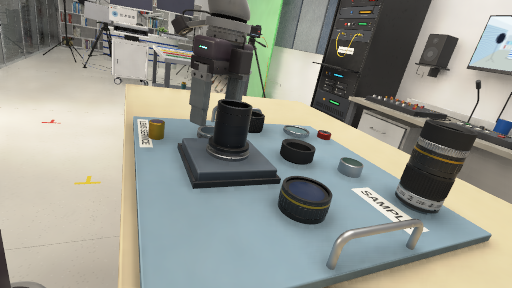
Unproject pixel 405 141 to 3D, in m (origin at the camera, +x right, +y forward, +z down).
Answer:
(1.002, 1.779, -0.017)

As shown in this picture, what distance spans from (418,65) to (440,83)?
0.888ft

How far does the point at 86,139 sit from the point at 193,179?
2.34 meters

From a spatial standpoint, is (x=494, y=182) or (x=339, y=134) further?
(x=494, y=182)

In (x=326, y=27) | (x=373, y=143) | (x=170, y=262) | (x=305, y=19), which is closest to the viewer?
(x=170, y=262)

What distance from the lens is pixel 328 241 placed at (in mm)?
269

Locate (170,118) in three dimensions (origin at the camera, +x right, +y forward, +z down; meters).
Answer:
(-0.173, 0.537, -0.052)

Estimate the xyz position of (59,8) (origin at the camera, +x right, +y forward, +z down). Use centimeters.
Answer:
(-482.5, 651.9, -332.7)

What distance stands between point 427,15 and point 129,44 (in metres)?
3.85

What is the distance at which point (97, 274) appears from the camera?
43.42 inches

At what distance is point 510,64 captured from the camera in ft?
5.62

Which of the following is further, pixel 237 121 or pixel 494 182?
pixel 494 182

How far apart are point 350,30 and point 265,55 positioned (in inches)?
87.40

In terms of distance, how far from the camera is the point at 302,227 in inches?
11.14

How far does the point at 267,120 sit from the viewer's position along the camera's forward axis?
2.329 feet

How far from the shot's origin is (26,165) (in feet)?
5.66

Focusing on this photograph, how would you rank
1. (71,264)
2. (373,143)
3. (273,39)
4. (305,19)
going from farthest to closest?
(273,39)
(305,19)
(71,264)
(373,143)

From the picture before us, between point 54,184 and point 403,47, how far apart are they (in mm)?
2811

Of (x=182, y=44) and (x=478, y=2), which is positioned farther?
(x=182, y=44)

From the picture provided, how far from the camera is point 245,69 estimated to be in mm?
412

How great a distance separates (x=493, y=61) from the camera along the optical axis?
179.3cm

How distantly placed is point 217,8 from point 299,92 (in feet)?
12.16

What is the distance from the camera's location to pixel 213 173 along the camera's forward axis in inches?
12.63
